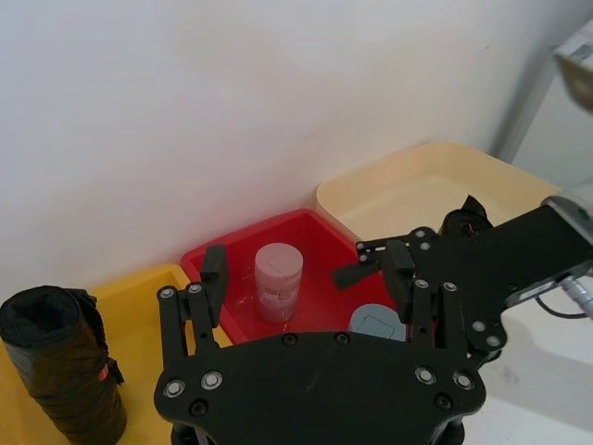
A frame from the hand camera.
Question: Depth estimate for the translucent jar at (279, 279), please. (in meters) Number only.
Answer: 0.367

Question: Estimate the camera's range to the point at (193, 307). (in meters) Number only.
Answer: 0.144

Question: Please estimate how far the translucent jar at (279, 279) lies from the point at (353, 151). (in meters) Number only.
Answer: 0.250

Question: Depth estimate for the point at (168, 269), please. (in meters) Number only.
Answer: 0.372

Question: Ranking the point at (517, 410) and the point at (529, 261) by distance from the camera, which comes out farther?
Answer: point at (517, 410)

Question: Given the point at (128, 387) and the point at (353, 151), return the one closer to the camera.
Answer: point at (128, 387)

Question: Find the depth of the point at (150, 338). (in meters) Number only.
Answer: 0.383

